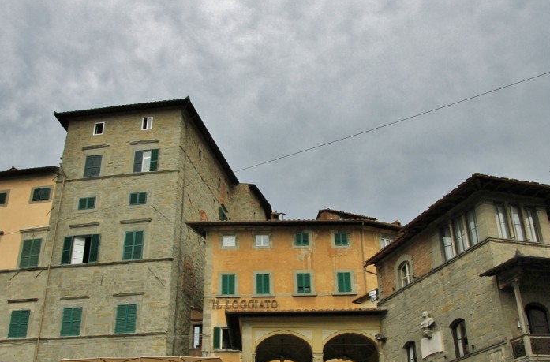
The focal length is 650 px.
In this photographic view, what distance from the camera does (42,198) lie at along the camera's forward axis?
39.6 meters

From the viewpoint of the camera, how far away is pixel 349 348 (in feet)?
98.3

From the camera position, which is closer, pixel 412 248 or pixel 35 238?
pixel 412 248

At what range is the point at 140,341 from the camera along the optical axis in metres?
33.8

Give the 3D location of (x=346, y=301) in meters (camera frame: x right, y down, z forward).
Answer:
(3.92, 6.59, 35.00)

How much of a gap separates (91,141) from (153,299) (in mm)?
11961

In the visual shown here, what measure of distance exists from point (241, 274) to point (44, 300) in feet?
36.6

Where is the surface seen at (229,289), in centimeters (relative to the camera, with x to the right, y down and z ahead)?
(-249, 592, 3490)

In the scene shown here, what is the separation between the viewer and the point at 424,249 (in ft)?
83.1

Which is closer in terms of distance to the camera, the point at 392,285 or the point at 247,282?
the point at 392,285

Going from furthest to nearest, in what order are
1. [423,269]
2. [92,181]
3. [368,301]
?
[92,181] → [368,301] → [423,269]

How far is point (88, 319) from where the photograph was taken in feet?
115

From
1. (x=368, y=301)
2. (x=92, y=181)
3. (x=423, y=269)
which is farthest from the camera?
(x=92, y=181)

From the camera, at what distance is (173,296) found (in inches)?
1381

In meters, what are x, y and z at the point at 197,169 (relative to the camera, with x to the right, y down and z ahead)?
(-4.99, -0.75, 41.79)

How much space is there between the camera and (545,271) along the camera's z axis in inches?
807

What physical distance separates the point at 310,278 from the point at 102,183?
14.1 meters

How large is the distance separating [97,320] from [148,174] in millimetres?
9253

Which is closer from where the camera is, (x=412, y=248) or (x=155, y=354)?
(x=412, y=248)

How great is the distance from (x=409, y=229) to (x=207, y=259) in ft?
45.6

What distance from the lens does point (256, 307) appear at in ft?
112

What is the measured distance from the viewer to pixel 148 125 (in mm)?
40867

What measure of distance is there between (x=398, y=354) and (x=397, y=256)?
414 cm
